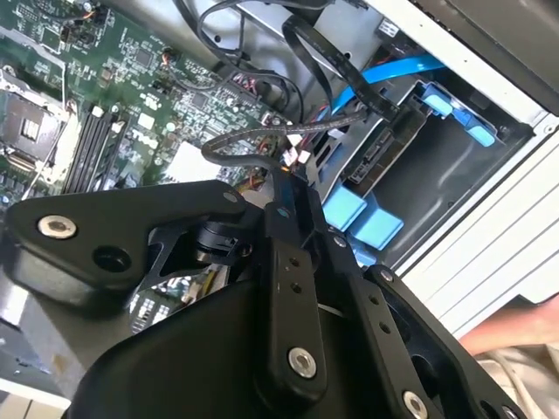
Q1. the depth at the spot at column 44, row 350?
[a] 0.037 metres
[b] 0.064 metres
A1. [b] 0.064 metres

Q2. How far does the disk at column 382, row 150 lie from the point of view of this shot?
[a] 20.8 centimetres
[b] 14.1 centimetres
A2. [a] 20.8 centimetres

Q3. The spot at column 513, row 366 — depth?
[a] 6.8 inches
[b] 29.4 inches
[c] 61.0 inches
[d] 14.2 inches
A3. [b] 29.4 inches

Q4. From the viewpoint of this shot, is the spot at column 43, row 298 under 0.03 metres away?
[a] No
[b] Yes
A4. [a] No

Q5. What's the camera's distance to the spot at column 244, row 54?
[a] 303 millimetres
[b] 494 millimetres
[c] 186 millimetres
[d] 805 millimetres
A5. [a] 303 millimetres

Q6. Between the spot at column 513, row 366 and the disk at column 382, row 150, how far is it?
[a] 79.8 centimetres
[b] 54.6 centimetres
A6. [a] 79.8 centimetres

